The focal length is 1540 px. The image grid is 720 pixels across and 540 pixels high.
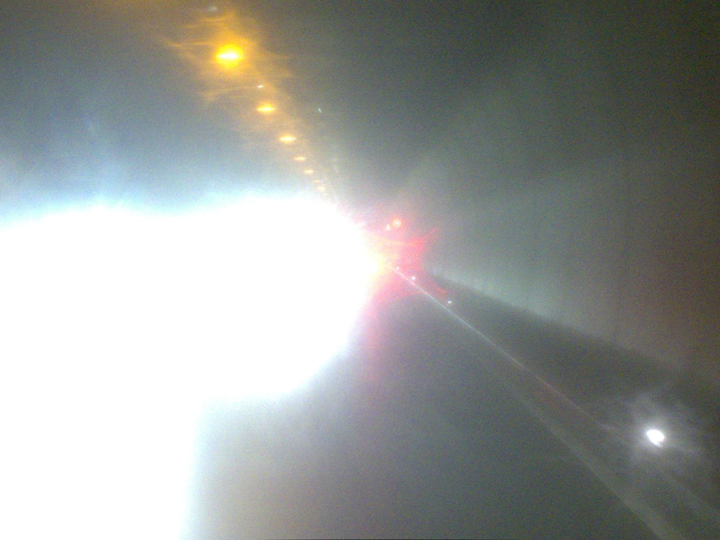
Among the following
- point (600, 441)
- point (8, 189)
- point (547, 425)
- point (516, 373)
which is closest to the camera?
point (600, 441)

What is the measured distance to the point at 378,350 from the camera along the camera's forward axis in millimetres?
30886

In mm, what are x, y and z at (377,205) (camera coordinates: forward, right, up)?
(30925, 350, 1285)

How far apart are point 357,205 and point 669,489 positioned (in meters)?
22.4

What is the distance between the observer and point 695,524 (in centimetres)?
811

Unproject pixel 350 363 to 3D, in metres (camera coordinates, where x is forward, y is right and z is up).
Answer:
(30.85, -0.18, -1.86)

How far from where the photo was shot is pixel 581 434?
1183cm

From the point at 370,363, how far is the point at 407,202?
10.8 ft

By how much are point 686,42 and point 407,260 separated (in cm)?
1618

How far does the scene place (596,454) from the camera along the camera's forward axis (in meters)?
10.8

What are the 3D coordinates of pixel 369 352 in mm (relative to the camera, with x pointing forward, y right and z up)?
(30883, 181, -1634)

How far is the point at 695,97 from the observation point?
14843mm

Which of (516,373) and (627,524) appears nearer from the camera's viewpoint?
(627,524)

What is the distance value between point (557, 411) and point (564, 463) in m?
2.97

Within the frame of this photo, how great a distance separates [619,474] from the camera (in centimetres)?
1012

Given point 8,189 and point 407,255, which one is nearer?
point 407,255

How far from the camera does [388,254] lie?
101 ft

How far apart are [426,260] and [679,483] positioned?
876 inches

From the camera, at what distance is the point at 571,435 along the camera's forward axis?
12.2 m

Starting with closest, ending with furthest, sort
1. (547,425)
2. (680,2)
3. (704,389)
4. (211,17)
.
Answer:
(547,425) → (704,389) → (680,2) → (211,17)

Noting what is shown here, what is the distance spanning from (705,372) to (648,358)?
2711 millimetres

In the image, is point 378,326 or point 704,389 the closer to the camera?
point 704,389

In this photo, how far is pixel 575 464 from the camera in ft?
35.1
